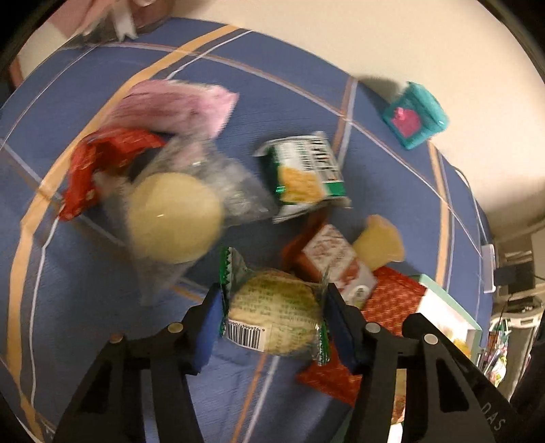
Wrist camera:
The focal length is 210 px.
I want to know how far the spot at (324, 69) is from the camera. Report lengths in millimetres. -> 240 mm from the camera.
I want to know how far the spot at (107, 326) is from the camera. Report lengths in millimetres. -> 98 mm from the camera.
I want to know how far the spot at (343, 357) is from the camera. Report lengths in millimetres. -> 70 mm from the camera.
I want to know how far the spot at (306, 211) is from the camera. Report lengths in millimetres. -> 145 mm from the camera.
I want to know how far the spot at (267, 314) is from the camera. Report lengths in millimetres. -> 102 mm from the camera.
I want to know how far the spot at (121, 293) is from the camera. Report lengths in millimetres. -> 108 mm from the camera.
